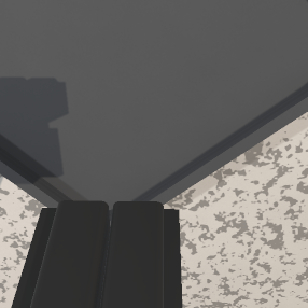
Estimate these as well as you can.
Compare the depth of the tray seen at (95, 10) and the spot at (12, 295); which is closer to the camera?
tray seen at (95, 10)
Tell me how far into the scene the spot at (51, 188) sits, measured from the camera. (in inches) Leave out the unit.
8.6
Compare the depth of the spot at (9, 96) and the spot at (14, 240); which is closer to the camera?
spot at (9, 96)
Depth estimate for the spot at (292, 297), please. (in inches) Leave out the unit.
10.8
